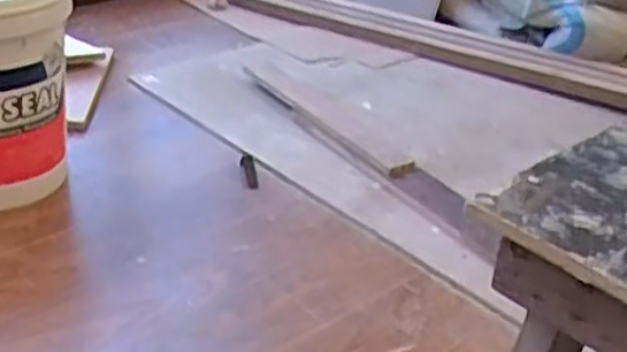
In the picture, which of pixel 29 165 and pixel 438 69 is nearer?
pixel 29 165

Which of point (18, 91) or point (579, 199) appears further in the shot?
point (18, 91)

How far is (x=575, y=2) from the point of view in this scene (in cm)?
207.4

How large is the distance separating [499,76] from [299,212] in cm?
77.4

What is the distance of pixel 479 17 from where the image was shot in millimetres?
2282

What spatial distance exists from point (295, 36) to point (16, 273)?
108.5cm

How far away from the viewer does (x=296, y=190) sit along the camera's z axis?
1.555 m

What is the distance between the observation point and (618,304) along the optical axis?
2.070ft

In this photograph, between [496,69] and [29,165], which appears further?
[496,69]

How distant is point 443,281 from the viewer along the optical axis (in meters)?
1.336

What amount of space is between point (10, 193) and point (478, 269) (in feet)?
2.550

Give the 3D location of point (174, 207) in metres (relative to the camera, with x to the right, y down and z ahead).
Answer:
(-0.243, 0.055, 1.458)

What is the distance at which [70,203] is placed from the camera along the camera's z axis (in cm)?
144.2

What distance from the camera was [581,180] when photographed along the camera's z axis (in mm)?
729

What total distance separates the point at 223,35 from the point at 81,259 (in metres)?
0.954

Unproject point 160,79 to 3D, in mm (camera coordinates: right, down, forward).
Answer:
(-349, -219, 1903)

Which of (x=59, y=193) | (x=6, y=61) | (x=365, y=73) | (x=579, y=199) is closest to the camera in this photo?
(x=579, y=199)

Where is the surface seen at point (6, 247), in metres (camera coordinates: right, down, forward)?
(-0.483, 0.113, 1.312)

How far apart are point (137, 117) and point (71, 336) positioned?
690 millimetres

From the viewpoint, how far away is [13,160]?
1372 millimetres

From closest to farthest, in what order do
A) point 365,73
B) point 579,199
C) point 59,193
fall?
1. point 579,199
2. point 59,193
3. point 365,73

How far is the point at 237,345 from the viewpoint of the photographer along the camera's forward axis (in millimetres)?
1179

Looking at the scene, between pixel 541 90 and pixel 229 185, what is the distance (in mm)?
875
